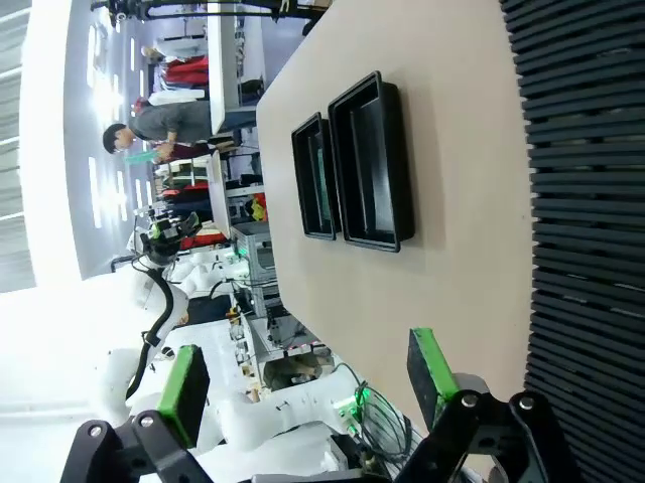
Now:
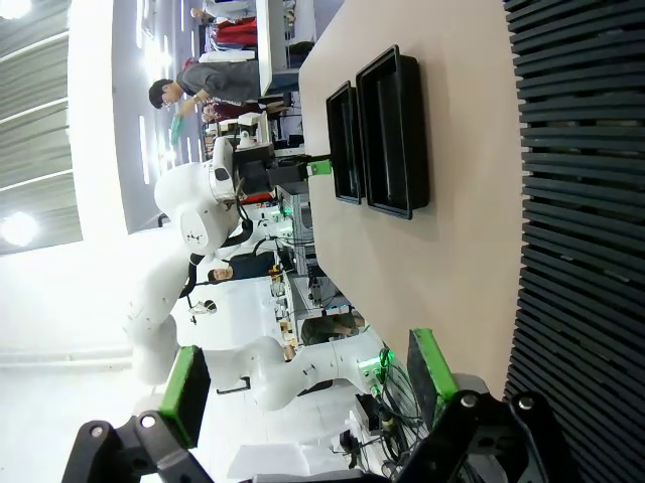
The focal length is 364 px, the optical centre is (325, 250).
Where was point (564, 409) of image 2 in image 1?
[588, 422]
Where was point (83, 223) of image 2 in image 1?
[35, 269]
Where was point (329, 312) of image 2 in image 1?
[290, 353]
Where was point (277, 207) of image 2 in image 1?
[231, 249]
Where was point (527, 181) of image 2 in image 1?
[534, 203]
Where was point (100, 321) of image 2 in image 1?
[57, 370]
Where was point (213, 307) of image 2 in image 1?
[171, 354]
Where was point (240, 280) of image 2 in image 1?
[197, 325]
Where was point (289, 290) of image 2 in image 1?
[249, 332]
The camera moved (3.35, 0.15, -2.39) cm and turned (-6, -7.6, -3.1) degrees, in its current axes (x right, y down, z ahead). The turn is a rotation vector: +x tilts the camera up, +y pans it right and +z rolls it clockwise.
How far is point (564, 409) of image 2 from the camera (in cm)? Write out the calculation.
Match in image 1: (588, 422)
Lens distortion: too large to triangulate
Depth ≈ 18.9 cm
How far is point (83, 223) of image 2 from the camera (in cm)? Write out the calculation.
Match in image 1: (35, 269)
Lens distortion: too large to triangulate
Depth ≈ 383.1 cm
